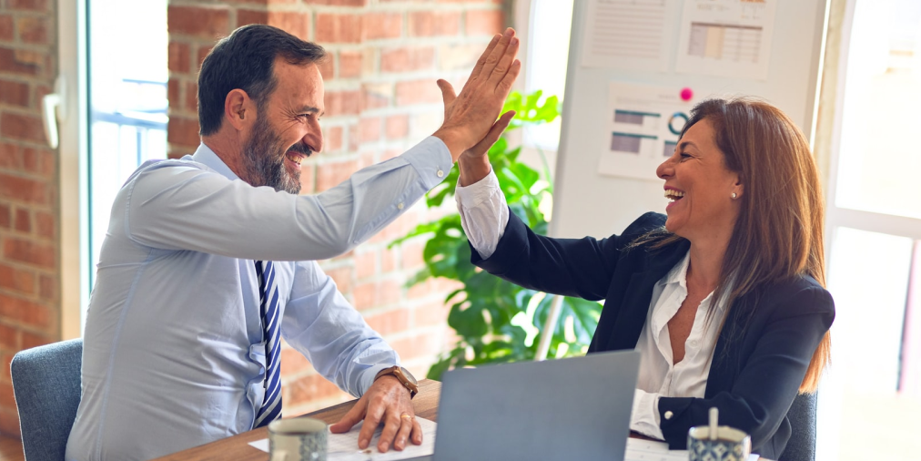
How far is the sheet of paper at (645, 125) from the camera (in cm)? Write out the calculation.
Edge pixels: (652, 85), (638, 179)
Real size ≈ 26.0 cm
Apparent size = √((652 − 638)² + (179 − 85)²) = 95 px
Focal length ≈ 900 px
Distance from the camera = focal length × real size ÷ apparent size = 900 × 26.0 ÷ 95 = 246.3 cm
